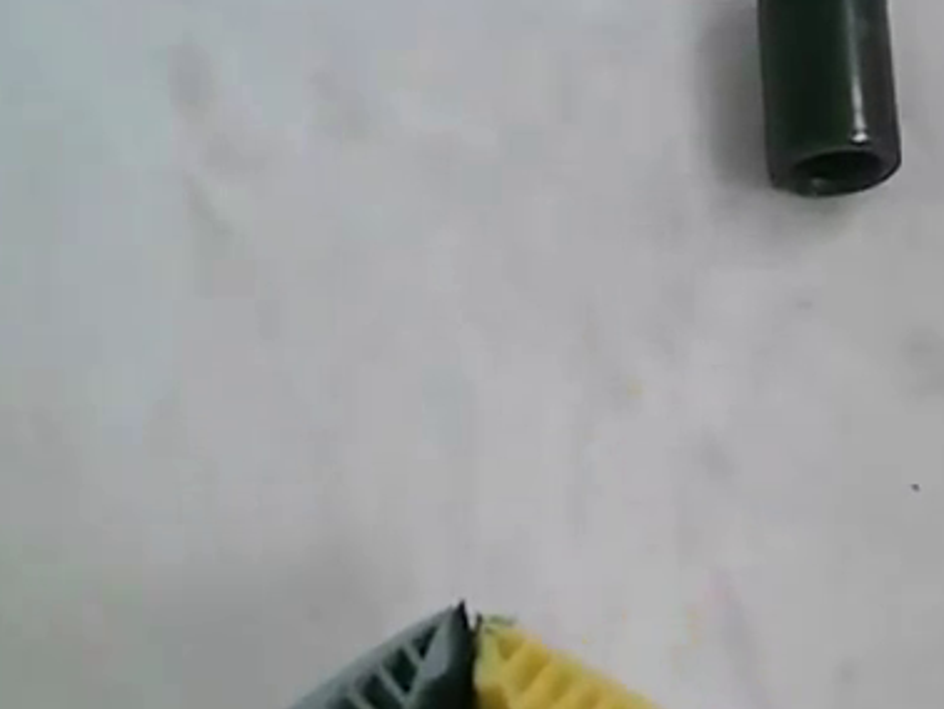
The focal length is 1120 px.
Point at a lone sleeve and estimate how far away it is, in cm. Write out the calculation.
Pixel: (830, 51)
Edge pixels: (761, 59), (891, 51)
Size in the image = sqrt((891 - 761)**2 + (59 - 51)**2) = 130 px
Actual size ~ 1.9 cm
Depth = focal length * actual size / size in the image = 1120 * 1.9 / 130 = 16.4 cm
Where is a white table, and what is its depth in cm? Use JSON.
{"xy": [121, 220], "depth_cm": 17.3}
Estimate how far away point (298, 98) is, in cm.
17.4
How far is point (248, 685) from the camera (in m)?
0.16
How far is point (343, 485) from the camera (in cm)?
16.3
